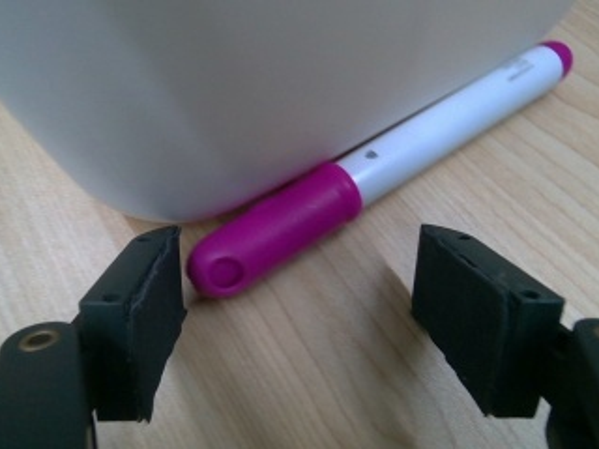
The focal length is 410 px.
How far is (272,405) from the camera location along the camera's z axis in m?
0.097

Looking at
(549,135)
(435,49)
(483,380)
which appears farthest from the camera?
(549,135)

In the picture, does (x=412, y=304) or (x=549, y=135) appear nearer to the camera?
(x=412, y=304)

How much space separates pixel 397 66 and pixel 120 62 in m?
0.058

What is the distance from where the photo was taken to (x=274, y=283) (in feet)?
0.359

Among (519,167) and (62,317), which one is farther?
(519,167)

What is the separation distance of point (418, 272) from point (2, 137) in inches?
5.12

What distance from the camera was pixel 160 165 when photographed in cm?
7.6

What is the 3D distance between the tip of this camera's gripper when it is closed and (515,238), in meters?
0.062

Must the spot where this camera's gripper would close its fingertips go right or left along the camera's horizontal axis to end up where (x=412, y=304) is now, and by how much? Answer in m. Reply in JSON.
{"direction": "right", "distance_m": 0.030}

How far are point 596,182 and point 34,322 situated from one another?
0.540 ft

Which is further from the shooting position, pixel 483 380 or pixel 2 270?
pixel 2 270

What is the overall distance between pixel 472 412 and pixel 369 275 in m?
0.040

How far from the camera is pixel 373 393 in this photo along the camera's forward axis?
0.100 m

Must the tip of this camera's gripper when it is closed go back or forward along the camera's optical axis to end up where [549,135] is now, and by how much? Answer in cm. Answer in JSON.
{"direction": "forward", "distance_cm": 2.3}

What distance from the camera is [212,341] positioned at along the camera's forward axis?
0.102 metres

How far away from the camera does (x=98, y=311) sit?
0.058m

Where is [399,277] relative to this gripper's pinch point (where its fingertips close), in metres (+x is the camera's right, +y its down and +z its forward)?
(0.028, 0.008, 0.000)

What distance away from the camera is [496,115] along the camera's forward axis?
123mm

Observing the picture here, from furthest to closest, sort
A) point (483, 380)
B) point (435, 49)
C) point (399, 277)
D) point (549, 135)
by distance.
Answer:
point (549, 135) → point (399, 277) → point (435, 49) → point (483, 380)

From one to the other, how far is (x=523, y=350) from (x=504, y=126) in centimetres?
9.2

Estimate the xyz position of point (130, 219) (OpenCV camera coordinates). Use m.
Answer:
(-0.049, -0.001, 0.113)

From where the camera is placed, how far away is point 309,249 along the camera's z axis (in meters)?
0.114

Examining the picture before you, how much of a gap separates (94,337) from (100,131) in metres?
0.033

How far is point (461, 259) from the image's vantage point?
0.077m

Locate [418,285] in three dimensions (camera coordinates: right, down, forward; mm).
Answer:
(26, 13, 91)

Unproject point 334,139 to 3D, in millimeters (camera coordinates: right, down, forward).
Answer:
(8, -21, 100)
